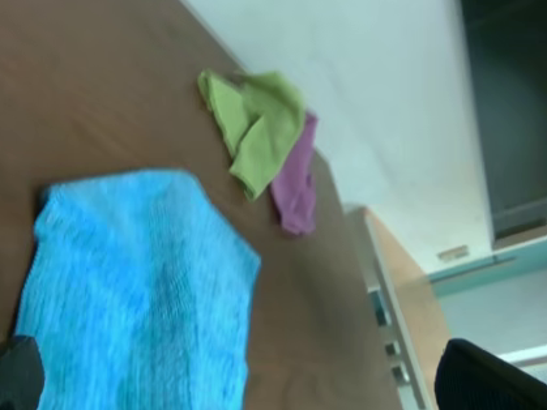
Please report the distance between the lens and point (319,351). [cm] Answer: 60.5
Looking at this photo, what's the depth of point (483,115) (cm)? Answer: 122.4
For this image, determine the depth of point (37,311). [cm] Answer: 22.6
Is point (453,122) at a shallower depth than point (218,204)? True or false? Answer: False.
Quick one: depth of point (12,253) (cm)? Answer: 22.8
